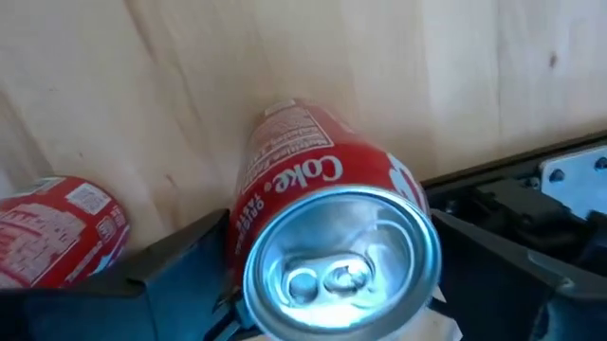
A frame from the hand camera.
Say the depth of the point at 400,275.
87 millimetres.

is the upright red can at pixel 334,248 closer than 110 millimetres to the camera
Reply YES or NO.
YES.

Tell which is farther away: the point at 206,103 or the point at 322,237.
The point at 206,103.

Estimate depth: the black frame rail at pixel 484,173.
198 millimetres.

Camera distance of the point at 216,82?
172 millimetres.

What's the camera's distance to the point at 111,209?
178 millimetres.

